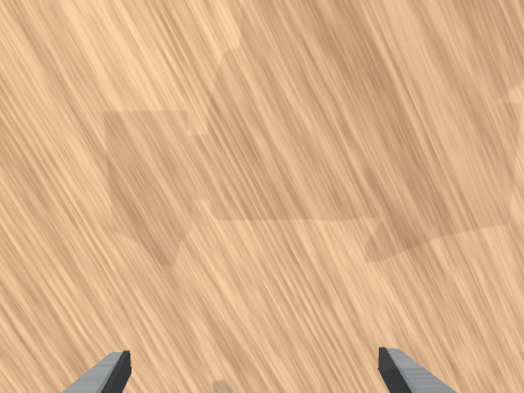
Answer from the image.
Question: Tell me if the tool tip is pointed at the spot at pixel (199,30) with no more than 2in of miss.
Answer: no

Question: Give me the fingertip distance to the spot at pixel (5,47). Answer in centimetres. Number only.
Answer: 12.4

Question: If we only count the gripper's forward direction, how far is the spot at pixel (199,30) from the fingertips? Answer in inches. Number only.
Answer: 2.1

